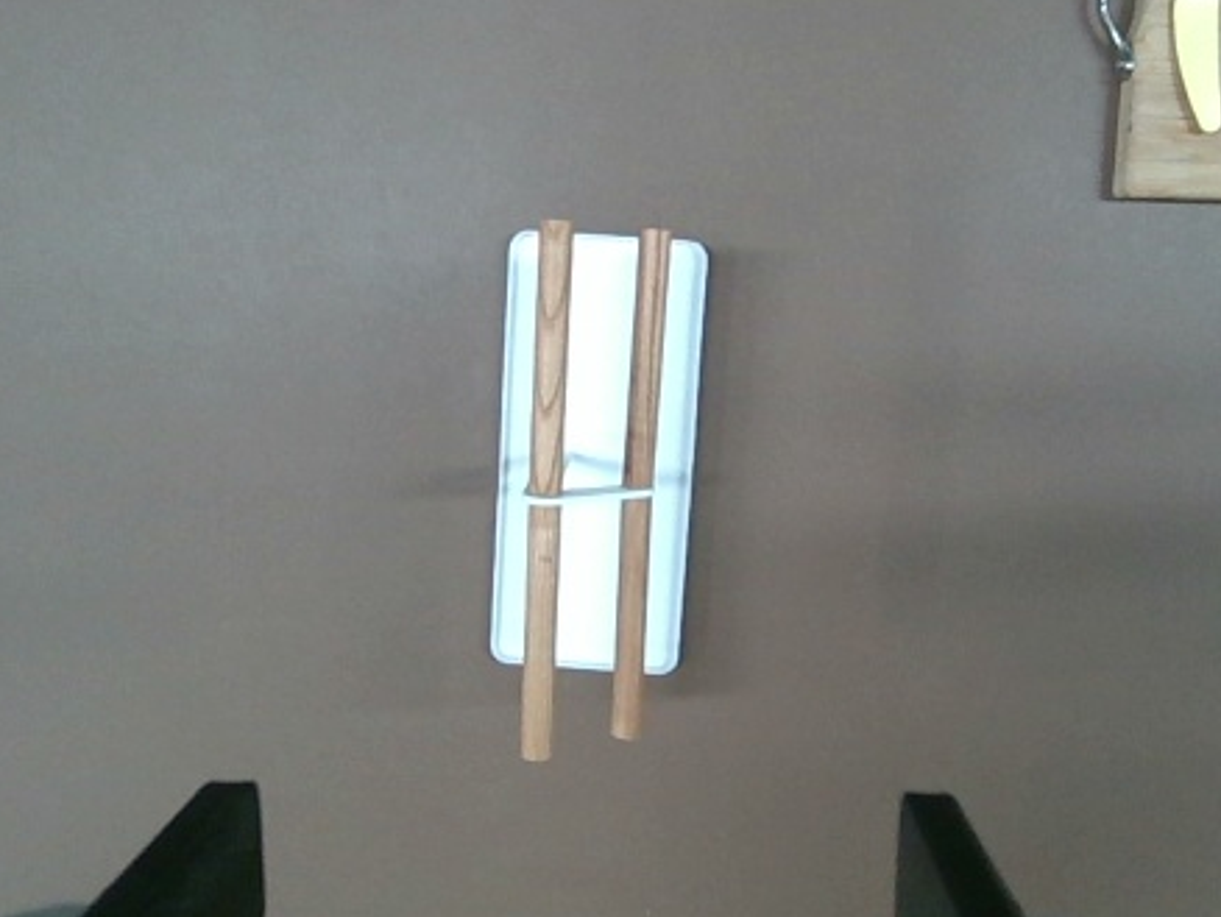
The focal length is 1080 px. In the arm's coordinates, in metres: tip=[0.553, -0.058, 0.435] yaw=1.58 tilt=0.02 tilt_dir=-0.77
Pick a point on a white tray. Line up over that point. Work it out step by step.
White tray: at (600, 321)
Where the gripper would land: (639, 503)
Gap right in the image ~ -0.020 m
Gap up in the image ~ 0.084 m
Image right, in the arm's axes = (cos(yaw), sin(yaw)) = (cos(1.58), sin(1.58)) = (-0.009, 1.000)
Image up, in the arm's axes = (-sin(yaw), cos(yaw)) = (-1.000, -0.009)
Move = gap right * image right + gap up * image up = -0.020 * (-0.009, 1.000) + 0.084 * (-1.000, -0.009) = (-0.084, -0.021) m
Target = tip + move = (0.553, -0.058) + (-0.084, -0.021) = (0.469, -0.079) m
Distance to move = sqrt((-0.084)**2 + (-0.021)**2) = 0.087 m
Lined up before moving (within 0.02 m)? 0.087 >= 0.02, so no
